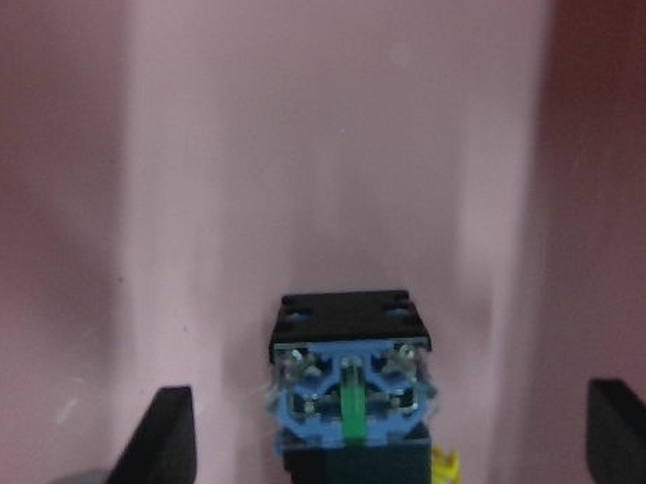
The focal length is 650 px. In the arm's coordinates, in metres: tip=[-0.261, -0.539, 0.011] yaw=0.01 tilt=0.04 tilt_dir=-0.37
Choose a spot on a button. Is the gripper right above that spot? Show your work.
Button: at (350, 399)
Where the gripper would land: (386, 397)
Error right in the image ≈ -0.010 m
Error up in the image ≈ 0.010 m
Image right, in the arm's axes = (cos(yaw), sin(yaw)) = (cos(0.01), sin(0.01)) = (1.000, 0.010)
Image up, in the arm's axes = (-sin(yaw), cos(yaw)) = (-0.010, 1.000)
Move = error right * image right + error up * image up = -0.010 * (1.000, 0.010) + 0.010 * (-0.010, 1.000) = (-0.010, 0.010) m
New position = tip + move = (-0.261, -0.539) + (-0.010, 0.010) = (-0.271, -0.529) m
Distance to move = sqrt((-0.010)^2 + 0.010^2) = 0.014 m
Lined up (within 0.02 m)? 0.014 < 0.02, so yes
